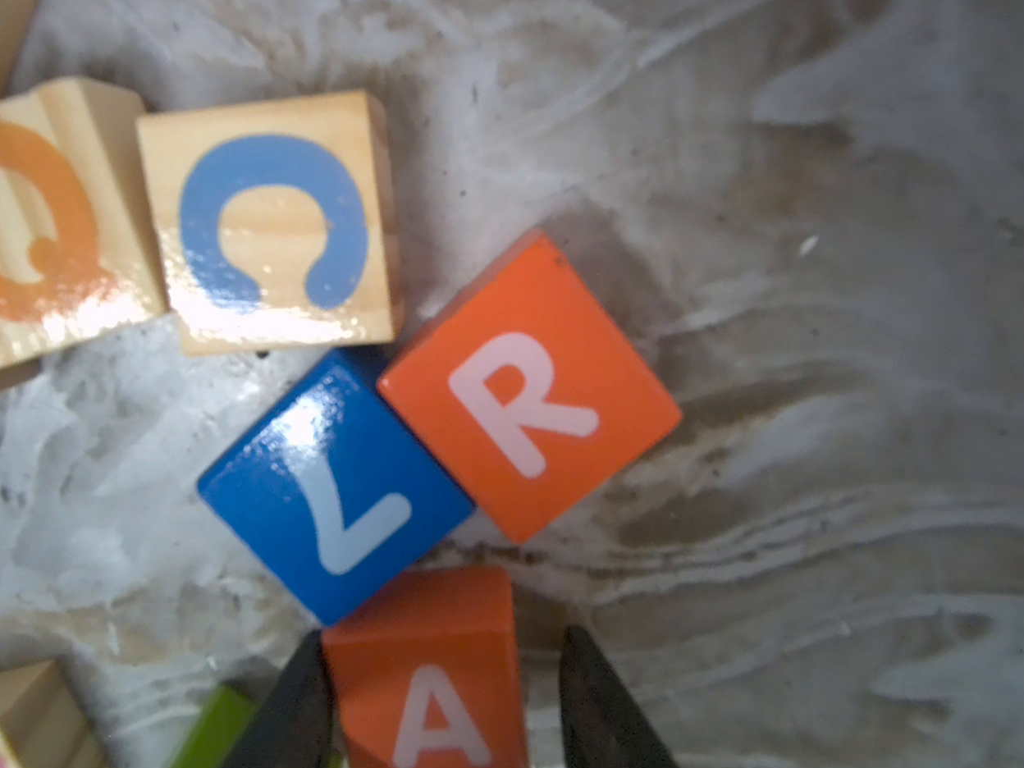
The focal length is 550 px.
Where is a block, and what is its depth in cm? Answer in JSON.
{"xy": [438, 708], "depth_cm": 8.5}
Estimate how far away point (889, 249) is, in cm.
8.0
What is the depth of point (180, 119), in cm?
6.8
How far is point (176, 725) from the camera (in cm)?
10.8
